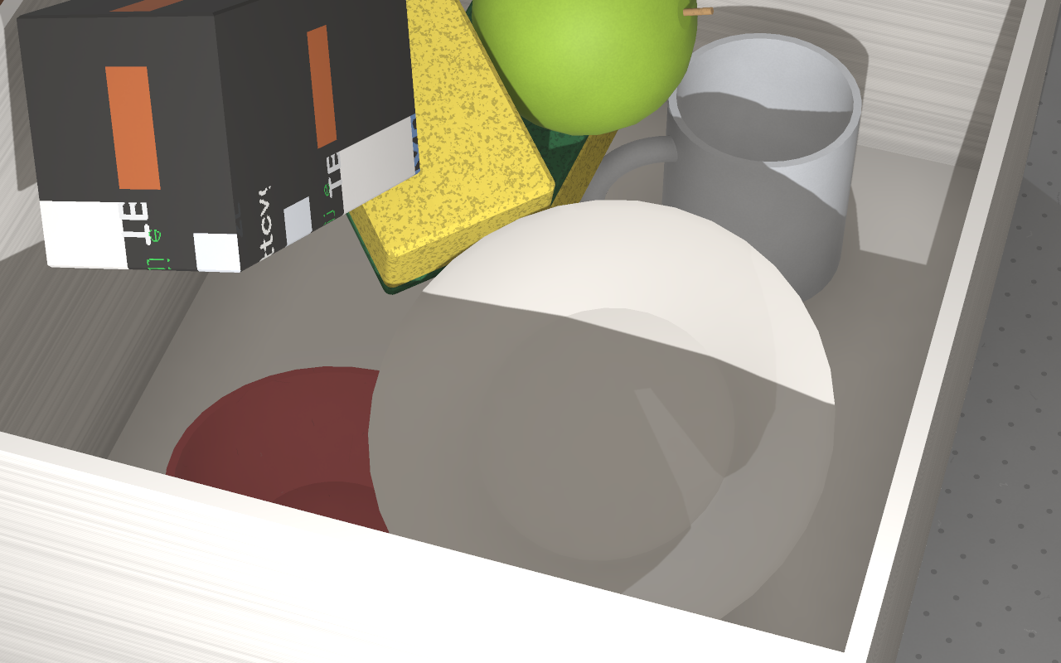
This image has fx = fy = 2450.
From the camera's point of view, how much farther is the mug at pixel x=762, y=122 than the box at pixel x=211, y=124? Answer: 286 mm
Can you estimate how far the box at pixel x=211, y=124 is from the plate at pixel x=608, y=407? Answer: 187 mm
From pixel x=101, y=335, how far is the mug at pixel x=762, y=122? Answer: 275 mm
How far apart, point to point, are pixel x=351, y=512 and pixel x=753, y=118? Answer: 240 mm
